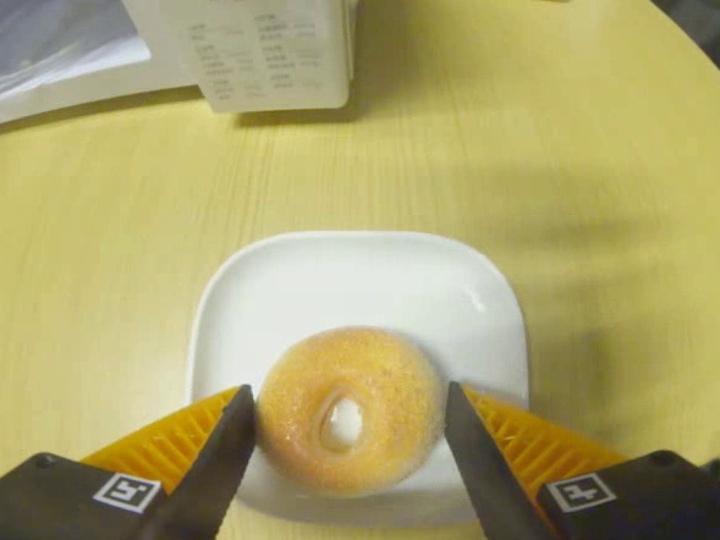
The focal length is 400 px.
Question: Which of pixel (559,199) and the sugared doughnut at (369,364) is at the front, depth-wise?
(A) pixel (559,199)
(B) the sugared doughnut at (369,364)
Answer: B

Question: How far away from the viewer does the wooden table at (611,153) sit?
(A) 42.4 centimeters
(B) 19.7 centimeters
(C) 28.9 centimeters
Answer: B

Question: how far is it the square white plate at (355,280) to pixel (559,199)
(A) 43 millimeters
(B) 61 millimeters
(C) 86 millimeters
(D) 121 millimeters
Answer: D

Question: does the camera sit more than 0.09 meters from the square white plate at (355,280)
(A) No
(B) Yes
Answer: B

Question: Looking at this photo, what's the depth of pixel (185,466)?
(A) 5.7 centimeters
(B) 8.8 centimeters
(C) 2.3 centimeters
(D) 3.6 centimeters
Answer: B

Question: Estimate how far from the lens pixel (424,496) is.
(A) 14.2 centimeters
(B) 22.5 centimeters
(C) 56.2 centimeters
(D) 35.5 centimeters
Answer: A

